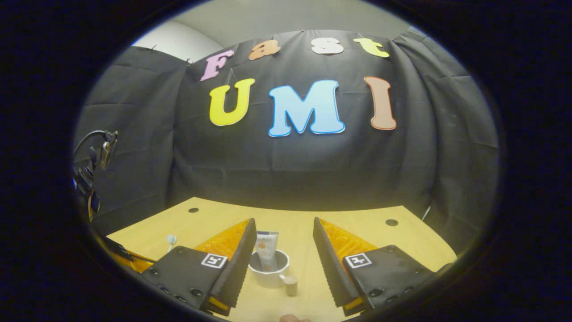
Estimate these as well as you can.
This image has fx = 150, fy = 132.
**quick q: the surface at (193, 175) under 0.4 m from the cam? Return a boolean.**
false

**Say which is more distant from the camera: the surface at (199, 141) or the surface at (295, 248). Reply in plain English.**
In this photo, of the surface at (199, 141) and the surface at (295, 248), the more distant one is the surface at (199, 141).

**What is the distance between the camera and the surface at (288, 64)? I need it in m. Reply in plain English.**
The surface at (288, 64) lies at roughly 0.614 m from the camera.

**Distance from the surface at (295, 248) to the surface at (288, 64)? I need it in m. Reply in plain English.**
The actual distance between the surface at (288, 64) and the surface at (295, 248) is close to 0.947 m.

**What is the distance between the camera and the surface at (195, 88)? I need it in m. Reply in plain English.**
The photo places the surface at (195, 88) at a depth of 0.803 m.

**Tell me the distance from the viewpoint to the surface at (380, 227). I need it in m. Reply in plain English.**
From the viewpoint of this photo, the surface at (380, 227) is 0.377 m away.

